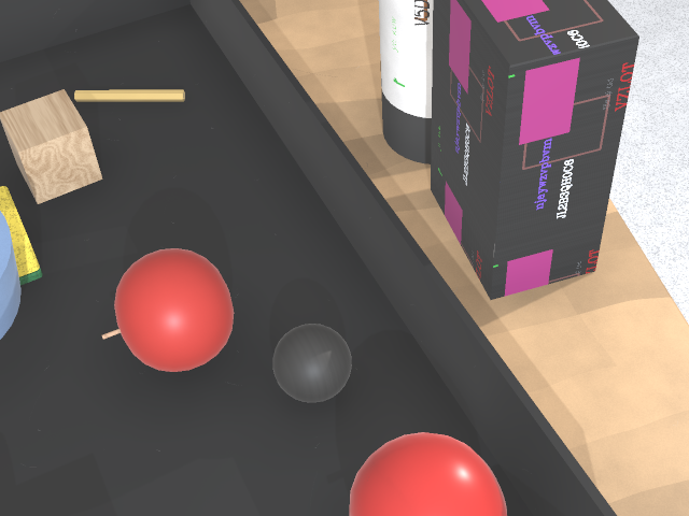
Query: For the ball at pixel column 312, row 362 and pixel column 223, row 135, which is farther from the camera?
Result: pixel column 223, row 135
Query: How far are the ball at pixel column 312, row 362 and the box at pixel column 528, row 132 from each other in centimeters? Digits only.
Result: 16.2
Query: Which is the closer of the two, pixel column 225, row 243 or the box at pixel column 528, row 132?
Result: box at pixel column 528, row 132
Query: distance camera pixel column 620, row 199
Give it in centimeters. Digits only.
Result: 179.6
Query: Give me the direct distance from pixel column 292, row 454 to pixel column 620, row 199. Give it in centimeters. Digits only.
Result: 135.4
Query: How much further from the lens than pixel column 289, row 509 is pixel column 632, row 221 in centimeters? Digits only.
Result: 122.6
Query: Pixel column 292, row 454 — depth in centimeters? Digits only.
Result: 55.4
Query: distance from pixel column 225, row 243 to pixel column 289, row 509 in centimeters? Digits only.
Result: 19.4
